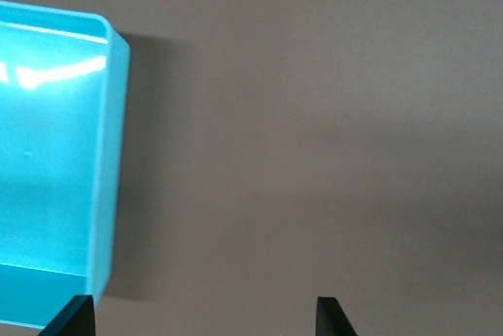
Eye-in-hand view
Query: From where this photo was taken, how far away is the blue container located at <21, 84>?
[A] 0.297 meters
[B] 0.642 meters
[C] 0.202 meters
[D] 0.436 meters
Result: D
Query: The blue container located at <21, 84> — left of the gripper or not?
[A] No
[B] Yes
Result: B
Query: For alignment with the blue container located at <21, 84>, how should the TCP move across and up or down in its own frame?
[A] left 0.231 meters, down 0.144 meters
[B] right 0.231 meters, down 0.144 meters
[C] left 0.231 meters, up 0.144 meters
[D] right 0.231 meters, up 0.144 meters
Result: C
